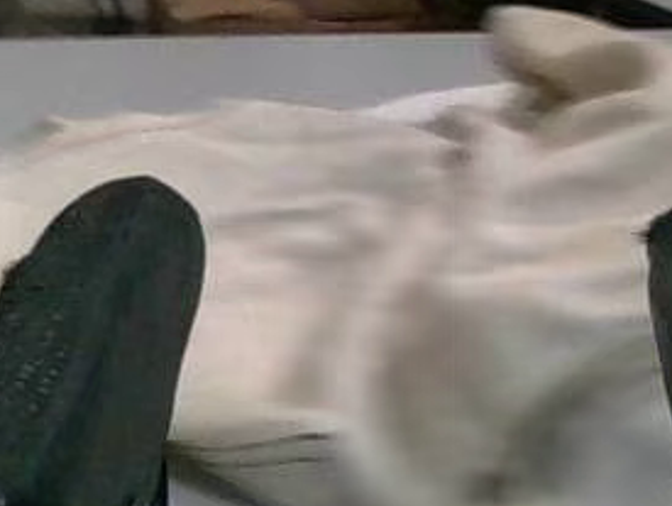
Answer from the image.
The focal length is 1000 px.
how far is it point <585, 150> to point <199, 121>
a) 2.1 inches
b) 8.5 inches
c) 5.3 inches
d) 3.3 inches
b) 8.5 inches

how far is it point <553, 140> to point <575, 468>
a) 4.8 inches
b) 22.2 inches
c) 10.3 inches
a) 4.8 inches

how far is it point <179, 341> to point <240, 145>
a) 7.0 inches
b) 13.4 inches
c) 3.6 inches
b) 13.4 inches

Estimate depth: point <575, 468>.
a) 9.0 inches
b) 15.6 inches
a) 9.0 inches

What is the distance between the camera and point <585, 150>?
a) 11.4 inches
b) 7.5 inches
a) 11.4 inches

